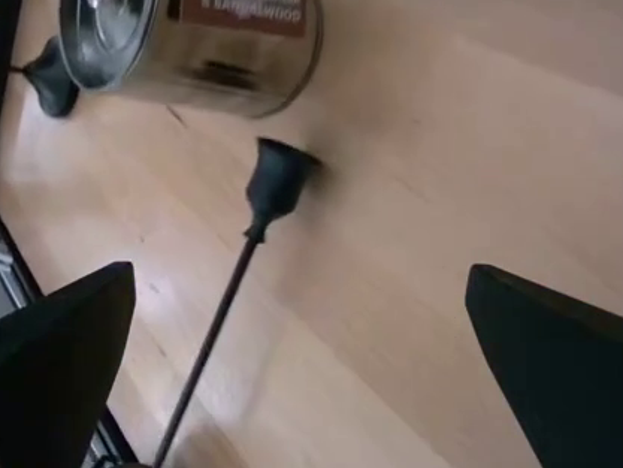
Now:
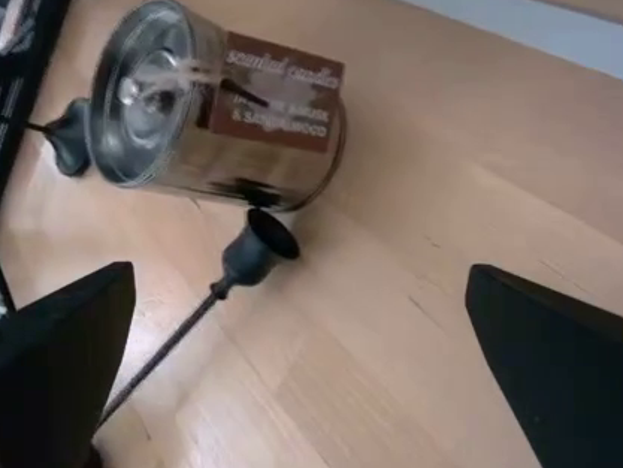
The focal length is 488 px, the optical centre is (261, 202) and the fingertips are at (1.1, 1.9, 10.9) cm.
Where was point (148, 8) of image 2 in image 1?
out of view
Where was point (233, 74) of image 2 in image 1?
out of view
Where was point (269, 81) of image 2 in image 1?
out of view
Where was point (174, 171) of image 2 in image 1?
[149, 70]
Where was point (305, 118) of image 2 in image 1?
[277, 2]
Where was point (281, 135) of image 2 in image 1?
[255, 21]
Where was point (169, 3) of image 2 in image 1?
out of view
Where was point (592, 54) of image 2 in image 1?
out of view
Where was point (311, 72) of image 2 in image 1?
out of view
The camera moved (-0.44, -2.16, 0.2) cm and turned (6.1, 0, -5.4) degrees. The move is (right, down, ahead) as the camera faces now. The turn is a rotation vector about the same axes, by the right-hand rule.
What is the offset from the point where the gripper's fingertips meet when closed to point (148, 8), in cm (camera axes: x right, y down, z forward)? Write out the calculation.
In image 1: out of view, so can't triangulate
Estimated depth ≈ 19.0 cm
Right of the camera = (x - centre x) * depth / focal length = (148 - 261) * 19.0 / 488 = -4.4 cm
Down from the camera = (y - centre y) * depth / focal length = (8 - 202) * 19.0 / 488 = -7.6 cm
From the fingertips = (right, down, depth) - fingertips = (-4.4, -7.6, 19.0) - (1.1, 1.9, 10.9) = (-5.5, -9.5, 8.1) cm
Would closing now pinch that exact spot? no
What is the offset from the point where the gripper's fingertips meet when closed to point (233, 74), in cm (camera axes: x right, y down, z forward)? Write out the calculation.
In image 1: out of view, so can't triangulate
Estimated depth ≈ 16.6 cm
Right of the camera = (x - centre x) * depth / focal length = (233 - 261) * 16.6 / 488 = -1.0 cm
Down from the camera = (y - centre y) * depth / focal length = (74 - 202) * 16.6 / 488 = -4.4 cm
From the fingertips = (right, down, depth) - fingertips = (-1.0, -4.4, 16.6) - (1.1, 1.9, 10.9) = (-2.1, -6.3, 5.7) cm
Would closing now pinch that exact spot? no
